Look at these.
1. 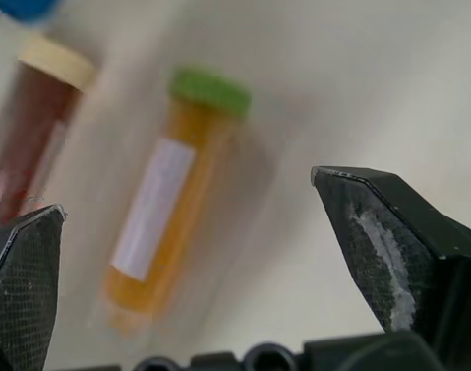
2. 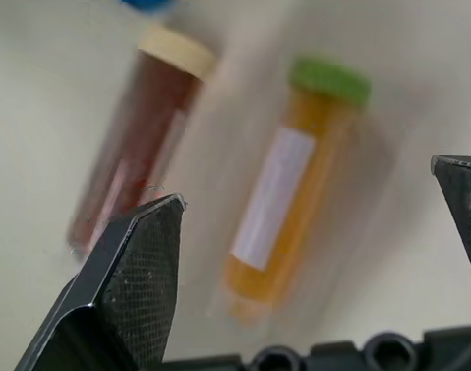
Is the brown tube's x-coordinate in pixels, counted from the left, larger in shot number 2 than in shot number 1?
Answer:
Yes.
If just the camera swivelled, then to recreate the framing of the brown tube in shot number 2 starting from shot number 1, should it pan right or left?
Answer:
Left.
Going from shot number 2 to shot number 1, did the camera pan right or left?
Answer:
Right.
